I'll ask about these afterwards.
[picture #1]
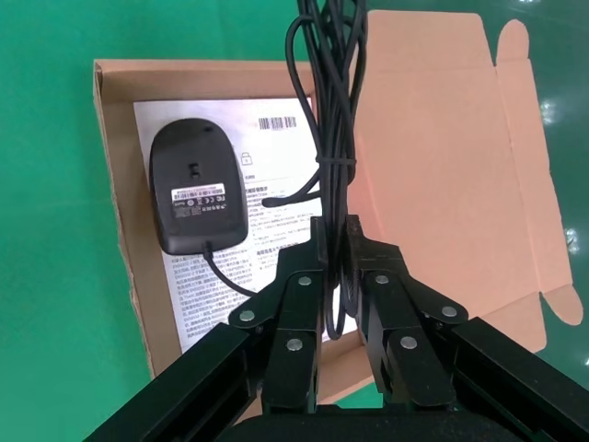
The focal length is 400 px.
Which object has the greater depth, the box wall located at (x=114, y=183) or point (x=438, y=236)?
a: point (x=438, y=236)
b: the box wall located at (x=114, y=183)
a
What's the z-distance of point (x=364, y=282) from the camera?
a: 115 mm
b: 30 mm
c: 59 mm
a
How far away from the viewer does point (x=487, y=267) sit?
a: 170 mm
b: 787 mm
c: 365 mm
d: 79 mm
c
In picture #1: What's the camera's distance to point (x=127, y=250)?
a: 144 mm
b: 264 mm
b
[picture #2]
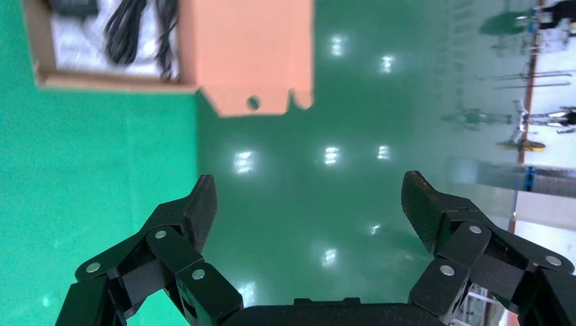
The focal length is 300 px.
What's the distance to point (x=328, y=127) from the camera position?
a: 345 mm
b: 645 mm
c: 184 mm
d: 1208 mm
b
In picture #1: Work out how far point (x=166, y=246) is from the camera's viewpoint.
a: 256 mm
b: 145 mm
a
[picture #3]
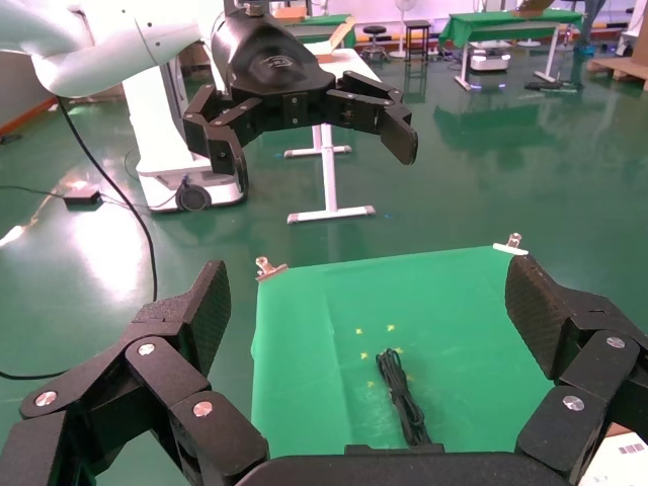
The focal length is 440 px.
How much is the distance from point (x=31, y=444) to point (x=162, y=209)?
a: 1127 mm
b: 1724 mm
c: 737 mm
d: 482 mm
b
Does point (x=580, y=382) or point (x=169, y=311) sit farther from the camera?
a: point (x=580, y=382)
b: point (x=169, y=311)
b
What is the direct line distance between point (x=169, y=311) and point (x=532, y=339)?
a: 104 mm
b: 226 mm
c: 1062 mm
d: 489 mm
a
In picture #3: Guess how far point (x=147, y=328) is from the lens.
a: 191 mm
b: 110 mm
b
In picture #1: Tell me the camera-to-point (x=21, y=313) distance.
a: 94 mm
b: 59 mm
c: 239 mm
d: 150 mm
c
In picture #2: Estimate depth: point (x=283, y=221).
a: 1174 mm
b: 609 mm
b
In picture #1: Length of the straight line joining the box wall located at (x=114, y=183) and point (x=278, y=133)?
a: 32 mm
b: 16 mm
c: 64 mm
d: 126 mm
d
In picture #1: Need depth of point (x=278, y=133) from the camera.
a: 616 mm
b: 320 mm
b
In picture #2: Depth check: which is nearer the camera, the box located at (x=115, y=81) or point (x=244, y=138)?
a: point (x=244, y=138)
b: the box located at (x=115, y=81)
b
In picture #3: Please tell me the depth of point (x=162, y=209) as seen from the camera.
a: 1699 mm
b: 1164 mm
a
